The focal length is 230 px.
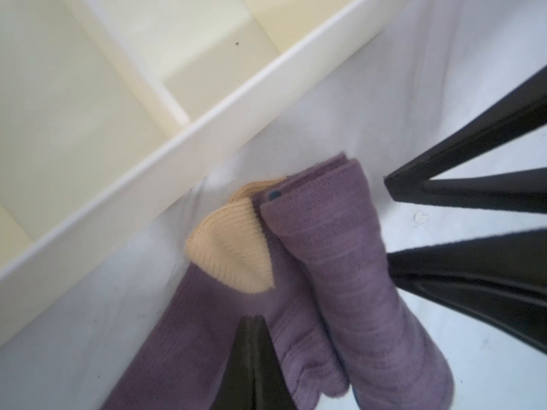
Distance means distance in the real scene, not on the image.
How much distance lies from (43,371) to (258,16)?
0.182 metres

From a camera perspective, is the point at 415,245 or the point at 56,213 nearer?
the point at 56,213

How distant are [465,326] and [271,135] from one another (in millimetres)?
158

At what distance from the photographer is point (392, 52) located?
0.470ft

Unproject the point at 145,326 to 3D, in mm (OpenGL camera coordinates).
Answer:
(-59, -52, -102)

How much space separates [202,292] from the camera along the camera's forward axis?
9.8cm

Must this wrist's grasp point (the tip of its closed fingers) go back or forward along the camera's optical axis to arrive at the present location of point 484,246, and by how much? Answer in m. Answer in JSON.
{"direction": "back", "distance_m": 0.030}

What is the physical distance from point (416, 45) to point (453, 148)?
0.099 m

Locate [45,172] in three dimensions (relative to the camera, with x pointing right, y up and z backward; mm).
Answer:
(-99, 13, -91)

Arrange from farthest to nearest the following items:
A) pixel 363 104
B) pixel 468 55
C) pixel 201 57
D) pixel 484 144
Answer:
pixel 468 55, pixel 363 104, pixel 201 57, pixel 484 144

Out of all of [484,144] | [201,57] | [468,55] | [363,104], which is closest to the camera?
[484,144]

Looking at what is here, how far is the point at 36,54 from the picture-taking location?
0.090 meters

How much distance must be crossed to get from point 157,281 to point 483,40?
9.57 inches

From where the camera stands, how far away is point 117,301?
9.9 cm

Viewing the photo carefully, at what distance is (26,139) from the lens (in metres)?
0.089

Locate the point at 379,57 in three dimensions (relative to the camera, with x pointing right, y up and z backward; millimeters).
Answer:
(62, 82, -141)

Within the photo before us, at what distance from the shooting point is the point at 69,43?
0.093 m

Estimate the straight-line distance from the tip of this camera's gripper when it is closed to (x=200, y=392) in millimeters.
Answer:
33

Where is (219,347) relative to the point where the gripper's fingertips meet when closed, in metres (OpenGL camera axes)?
(-0.014, -0.008, -0.004)

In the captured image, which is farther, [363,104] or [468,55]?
[468,55]

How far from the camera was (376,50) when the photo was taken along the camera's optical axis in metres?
0.140

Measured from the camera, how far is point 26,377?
8.9cm

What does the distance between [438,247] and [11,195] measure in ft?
0.530

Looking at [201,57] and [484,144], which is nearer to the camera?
[484,144]

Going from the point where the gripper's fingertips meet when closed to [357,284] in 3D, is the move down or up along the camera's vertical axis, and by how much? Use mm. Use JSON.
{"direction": "up", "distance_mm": 26}

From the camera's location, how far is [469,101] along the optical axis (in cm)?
15.8

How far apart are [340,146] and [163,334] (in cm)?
12.3
